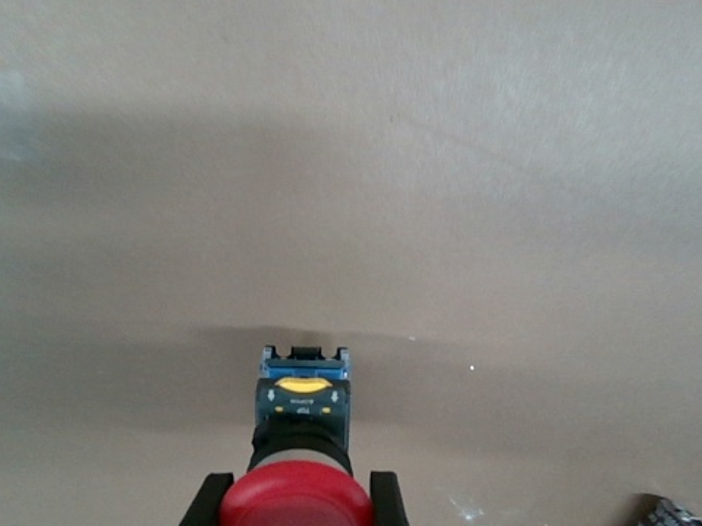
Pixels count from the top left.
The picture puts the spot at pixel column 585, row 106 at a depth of 21 cm.
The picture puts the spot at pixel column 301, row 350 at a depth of 19 cm.
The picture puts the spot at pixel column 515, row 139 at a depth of 21 cm.
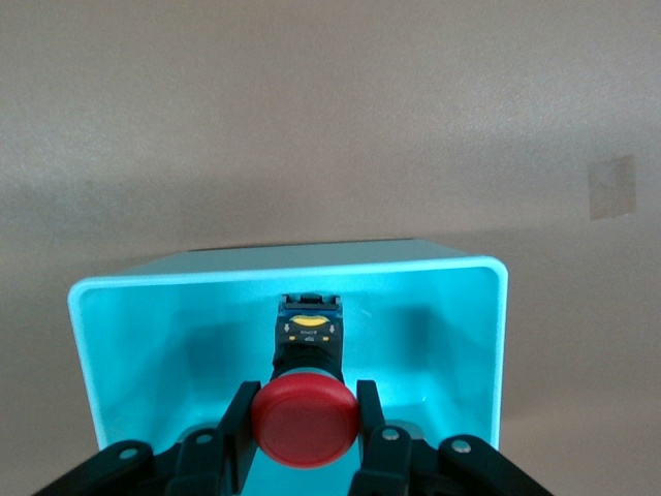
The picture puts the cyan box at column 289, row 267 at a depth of 13 cm.
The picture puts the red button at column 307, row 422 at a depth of 13 cm.
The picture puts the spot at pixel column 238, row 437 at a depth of 12 cm.
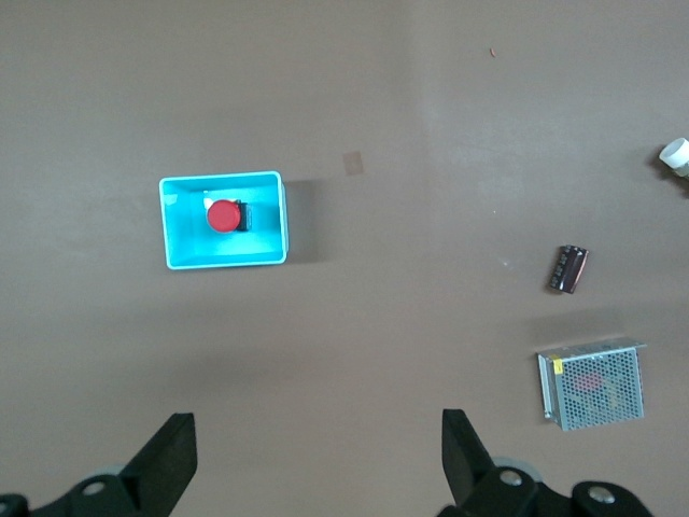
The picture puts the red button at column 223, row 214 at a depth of 48 cm.
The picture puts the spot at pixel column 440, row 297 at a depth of 57 cm.
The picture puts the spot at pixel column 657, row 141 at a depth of 55 cm.
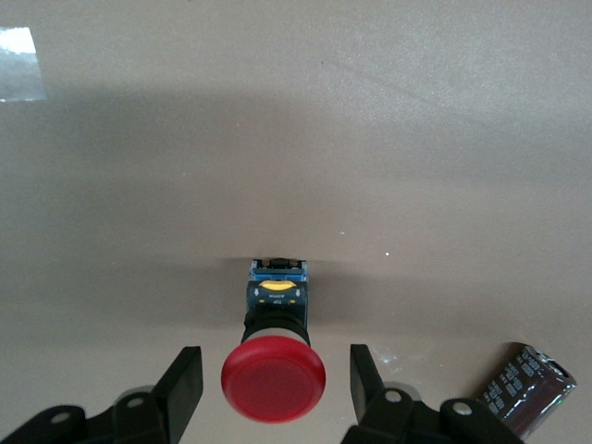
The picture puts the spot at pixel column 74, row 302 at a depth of 20 cm.
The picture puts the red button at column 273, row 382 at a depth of 13 cm.
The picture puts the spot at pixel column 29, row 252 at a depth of 19 cm.
